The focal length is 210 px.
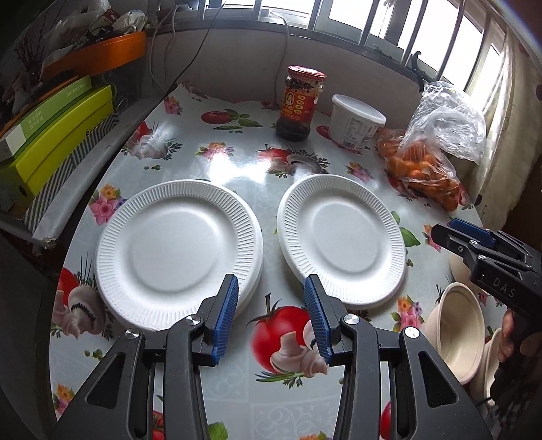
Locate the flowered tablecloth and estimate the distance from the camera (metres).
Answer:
(271,176), 0.288 metres

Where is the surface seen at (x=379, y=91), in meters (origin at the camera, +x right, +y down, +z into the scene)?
(0.314, -0.389, 0.438)

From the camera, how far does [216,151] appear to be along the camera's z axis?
12.01 inches

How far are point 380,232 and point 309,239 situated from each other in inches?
4.33

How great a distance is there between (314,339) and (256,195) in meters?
0.18

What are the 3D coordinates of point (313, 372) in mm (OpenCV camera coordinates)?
(39, 130, 151)

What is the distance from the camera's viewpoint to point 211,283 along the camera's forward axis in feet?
0.60

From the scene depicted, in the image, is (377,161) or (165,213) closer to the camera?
(165,213)

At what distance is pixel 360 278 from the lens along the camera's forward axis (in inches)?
8.37

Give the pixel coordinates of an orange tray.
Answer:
(98, 54)

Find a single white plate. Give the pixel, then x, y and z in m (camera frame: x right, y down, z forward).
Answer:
(342, 240), at (0.086, 0.016, 0.235)

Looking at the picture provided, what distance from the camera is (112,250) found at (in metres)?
0.17

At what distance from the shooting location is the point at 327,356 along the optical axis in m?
0.07

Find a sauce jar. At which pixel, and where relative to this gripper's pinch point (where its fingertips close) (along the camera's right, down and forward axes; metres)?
(300, 103), offset (0.051, -0.240, 0.168)

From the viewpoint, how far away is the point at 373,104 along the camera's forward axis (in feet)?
1.55

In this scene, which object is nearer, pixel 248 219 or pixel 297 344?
pixel 297 344

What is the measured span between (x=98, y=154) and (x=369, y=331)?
46.2 centimetres

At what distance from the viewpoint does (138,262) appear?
18.0cm

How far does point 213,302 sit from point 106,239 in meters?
0.17

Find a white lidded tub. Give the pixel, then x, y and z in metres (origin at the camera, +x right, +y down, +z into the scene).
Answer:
[356,122], at (0.162, -0.196, 0.329)

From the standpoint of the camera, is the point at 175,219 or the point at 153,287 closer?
the point at 153,287

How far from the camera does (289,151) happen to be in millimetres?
338
